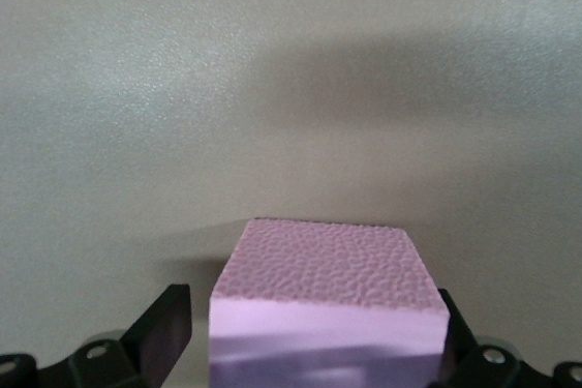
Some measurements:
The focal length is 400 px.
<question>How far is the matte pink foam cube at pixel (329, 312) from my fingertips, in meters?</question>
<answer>Around 0.070 meters</answer>
